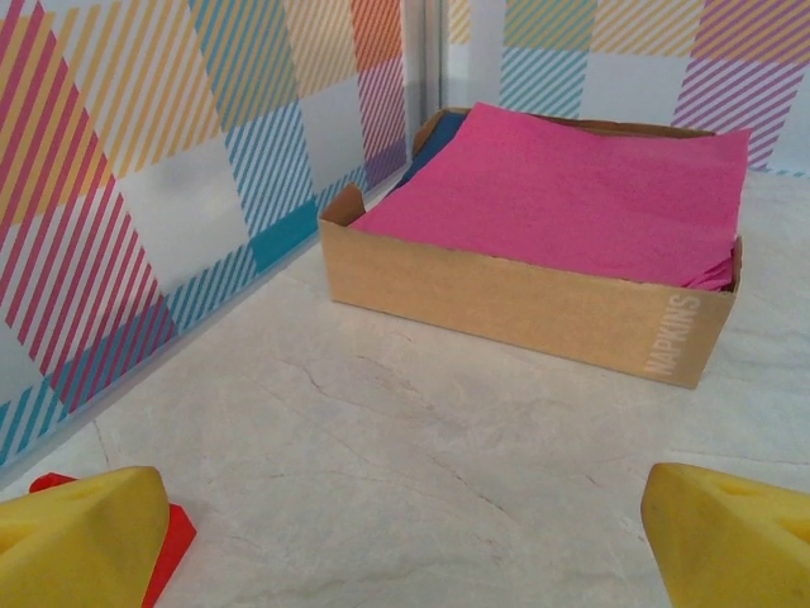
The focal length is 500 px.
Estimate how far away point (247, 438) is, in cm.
23.1
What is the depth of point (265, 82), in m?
0.373
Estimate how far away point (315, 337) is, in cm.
28.5
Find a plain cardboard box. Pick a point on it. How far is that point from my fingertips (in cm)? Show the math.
Where the fingertips would meet: at (402, 493), depth: about 9.3 cm
Plain cardboard box: at (646, 329), depth: about 22.9 cm
Ahead = object depth - fingertip depth = 22.9 - 9.3 = 13.6 cm
Right of the fingertips: about 11.4 cm
Down from the fingertips: about -2.4 cm
Distance = sqrt(ahead^2 + right^2 + down^2) = sqrt(13.6^2 + 11.4^2 + (-2.4)^2) = 17.9 cm
